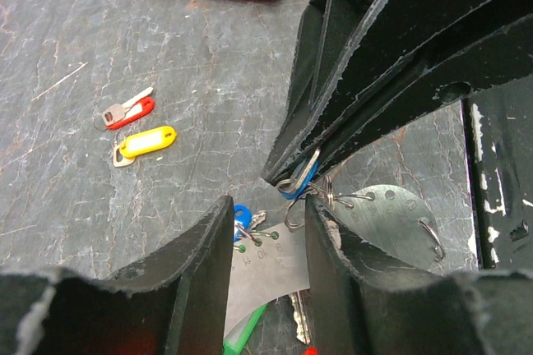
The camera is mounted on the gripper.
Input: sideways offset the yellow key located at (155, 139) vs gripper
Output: 9.4 cm to the left
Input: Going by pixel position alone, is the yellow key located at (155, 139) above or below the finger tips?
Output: above
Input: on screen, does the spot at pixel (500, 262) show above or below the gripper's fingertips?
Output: below
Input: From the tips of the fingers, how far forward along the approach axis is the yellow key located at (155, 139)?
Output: 11.8 cm
